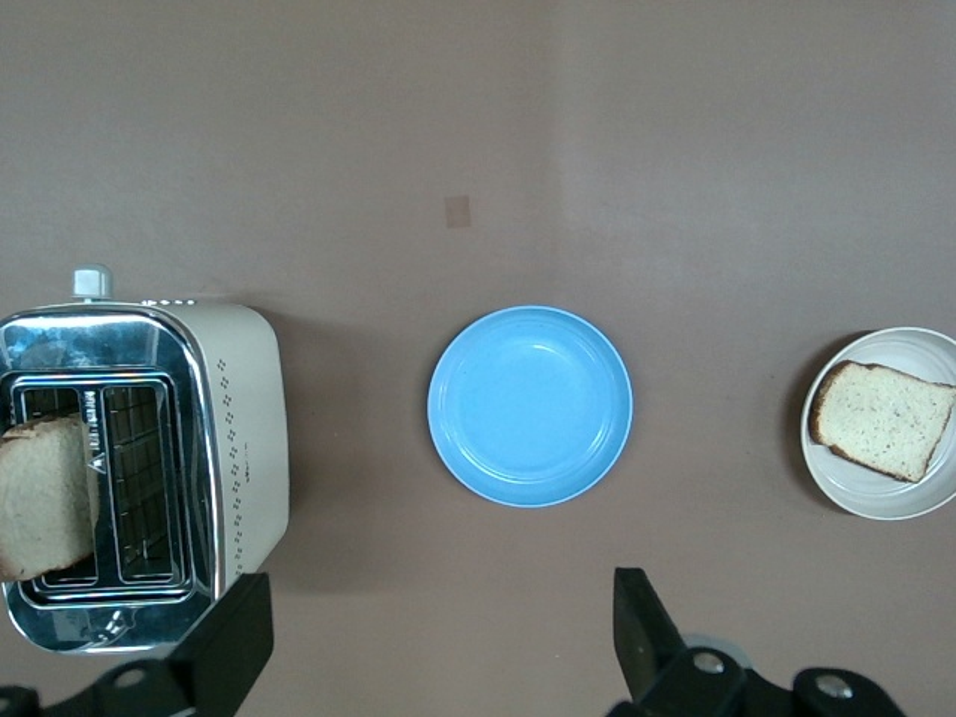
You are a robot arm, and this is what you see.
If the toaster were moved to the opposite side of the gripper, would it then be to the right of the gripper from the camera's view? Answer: yes
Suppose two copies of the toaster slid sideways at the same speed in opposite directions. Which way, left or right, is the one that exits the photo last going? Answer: right
